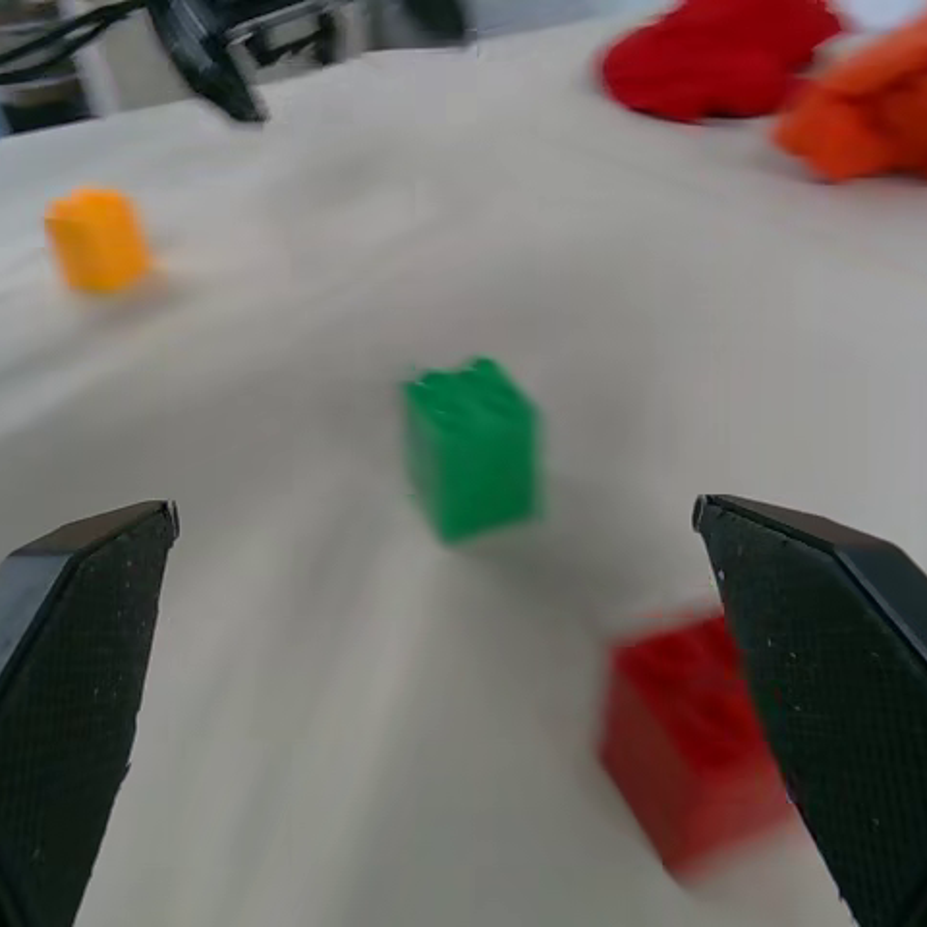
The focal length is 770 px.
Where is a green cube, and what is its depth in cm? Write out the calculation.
Location: (474, 429)
Edge pixels: (455, 370), (493, 526)
Apparent span = sqrt((493 - 455)^2 + (526 - 370)^2) = 161 px
True span ≈ 4.6 cm
Distance from the camera = focal length * true span / apparent span = 770 * 4.6 / 161 = 22.0 cm
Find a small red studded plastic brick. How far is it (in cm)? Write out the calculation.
Location: (682, 748)
Edge pixels: (646, 637), (718, 849)
Apparent span = sqrt((718 - 646)^2 + (849 - 637)^2) = 224 px
True span ≈ 4.0 cm
Distance from the camera = focal length * true span / apparent span = 770 * 4.0 / 224 = 13.8 cm
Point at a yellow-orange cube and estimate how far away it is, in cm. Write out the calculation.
Location: (95, 232)
Edge pixels: (77, 191), (116, 289)
Apparent span = sqrt((116 - 77)^2 + (289 - 191)^2) = 105 px
True span ≈ 4.7 cm
Distance from the camera = focal length * true span / apparent span = 770 * 4.7 / 105 = 34.5 cm
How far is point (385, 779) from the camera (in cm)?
16.7
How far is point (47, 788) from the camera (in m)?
0.064
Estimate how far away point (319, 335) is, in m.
0.329
